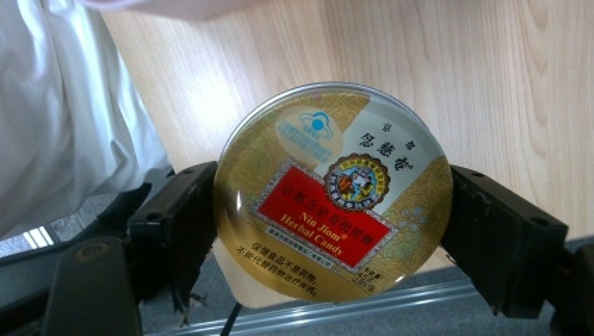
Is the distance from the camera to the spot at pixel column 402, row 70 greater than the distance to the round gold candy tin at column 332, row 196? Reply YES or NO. YES
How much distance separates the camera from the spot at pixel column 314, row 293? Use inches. 4 in
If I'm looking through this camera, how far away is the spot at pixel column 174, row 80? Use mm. 270 mm
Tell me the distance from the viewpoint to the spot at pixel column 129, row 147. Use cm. 32 cm
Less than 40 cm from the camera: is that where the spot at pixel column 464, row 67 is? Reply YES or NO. YES
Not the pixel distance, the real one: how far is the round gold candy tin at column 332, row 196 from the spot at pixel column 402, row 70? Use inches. 9 in
